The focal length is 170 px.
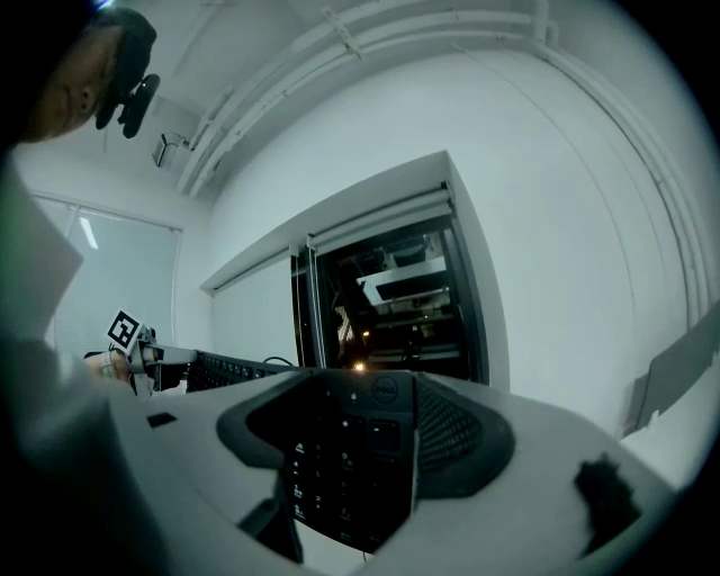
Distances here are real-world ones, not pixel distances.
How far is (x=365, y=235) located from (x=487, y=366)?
2.513 feet

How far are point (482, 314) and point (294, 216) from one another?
2.931 feet

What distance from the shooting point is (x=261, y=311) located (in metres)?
0.987

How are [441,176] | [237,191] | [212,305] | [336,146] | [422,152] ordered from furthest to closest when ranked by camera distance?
[212,305] > [237,191] > [336,146] > [441,176] > [422,152]

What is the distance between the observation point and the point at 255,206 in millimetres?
908

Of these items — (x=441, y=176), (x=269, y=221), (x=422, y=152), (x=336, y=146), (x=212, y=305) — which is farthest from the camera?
(x=212, y=305)

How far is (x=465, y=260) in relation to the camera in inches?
24.33

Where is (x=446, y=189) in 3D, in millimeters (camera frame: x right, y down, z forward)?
(343, -410, 606)

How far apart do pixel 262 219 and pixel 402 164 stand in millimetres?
780

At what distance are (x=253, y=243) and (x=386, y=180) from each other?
0.777 metres

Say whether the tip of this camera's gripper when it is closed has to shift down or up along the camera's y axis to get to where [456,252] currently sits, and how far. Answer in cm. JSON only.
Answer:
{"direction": "up", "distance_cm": 20.4}

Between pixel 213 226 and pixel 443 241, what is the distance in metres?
1.988

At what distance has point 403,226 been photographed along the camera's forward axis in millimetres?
717

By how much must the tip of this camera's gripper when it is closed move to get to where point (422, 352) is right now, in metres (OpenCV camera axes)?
(0.310, 0.278, 0.709)

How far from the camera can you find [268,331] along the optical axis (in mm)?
936

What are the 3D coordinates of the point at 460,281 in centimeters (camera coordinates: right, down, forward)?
(39.9, -2.7, 64.1)

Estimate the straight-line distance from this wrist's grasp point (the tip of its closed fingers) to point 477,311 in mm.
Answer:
651

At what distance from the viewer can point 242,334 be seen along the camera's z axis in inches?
42.15

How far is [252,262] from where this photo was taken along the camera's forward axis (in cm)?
105.7

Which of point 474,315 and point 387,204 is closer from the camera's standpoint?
point 474,315

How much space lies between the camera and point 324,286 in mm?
905

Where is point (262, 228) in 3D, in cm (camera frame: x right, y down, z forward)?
(-55.2, -32.6, 82.3)

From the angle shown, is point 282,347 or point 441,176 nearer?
point 441,176

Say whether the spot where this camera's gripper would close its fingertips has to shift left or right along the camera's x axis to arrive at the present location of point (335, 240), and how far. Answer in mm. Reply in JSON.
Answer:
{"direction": "left", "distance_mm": 135}

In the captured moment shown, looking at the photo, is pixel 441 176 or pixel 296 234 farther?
pixel 296 234

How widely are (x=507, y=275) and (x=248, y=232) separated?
1.251 meters

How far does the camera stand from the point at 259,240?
833 millimetres
